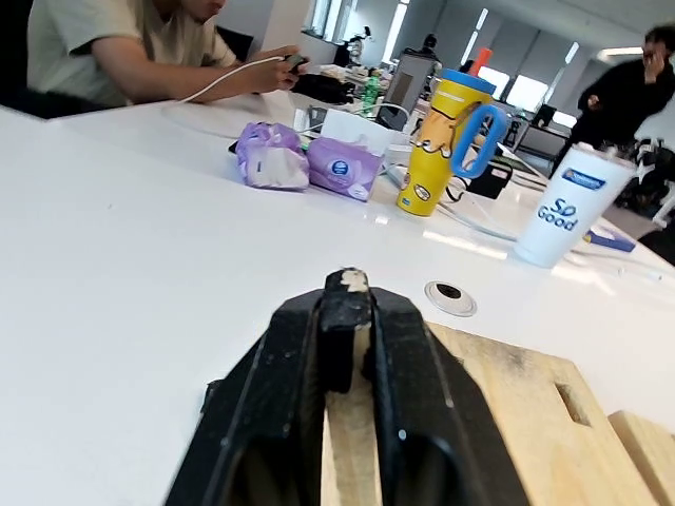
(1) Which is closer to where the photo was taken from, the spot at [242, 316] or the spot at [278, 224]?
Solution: the spot at [242, 316]
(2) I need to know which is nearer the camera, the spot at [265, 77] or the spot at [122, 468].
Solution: the spot at [122, 468]
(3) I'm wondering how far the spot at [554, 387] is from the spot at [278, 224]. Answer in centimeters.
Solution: 29.4 centimetres
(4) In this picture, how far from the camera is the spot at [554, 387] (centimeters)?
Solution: 23.7 centimetres
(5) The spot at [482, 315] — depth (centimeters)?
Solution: 32.9 centimetres
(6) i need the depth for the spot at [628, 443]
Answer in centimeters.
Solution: 22.7 centimetres
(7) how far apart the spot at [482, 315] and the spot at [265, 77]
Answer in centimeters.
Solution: 71.7 centimetres
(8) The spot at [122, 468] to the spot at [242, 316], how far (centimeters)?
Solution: 10.8 centimetres
